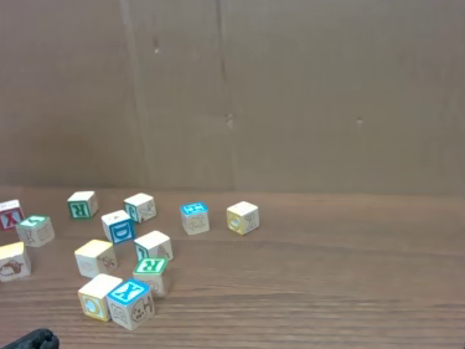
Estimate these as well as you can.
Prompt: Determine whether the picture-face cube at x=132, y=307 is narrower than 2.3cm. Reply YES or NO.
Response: NO.

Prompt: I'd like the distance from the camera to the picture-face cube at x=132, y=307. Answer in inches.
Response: That's 14.2in.

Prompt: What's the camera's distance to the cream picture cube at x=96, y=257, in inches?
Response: It's about 17.1in away.

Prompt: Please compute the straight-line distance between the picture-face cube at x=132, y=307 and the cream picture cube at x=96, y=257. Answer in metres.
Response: Estimated: 0.103m.

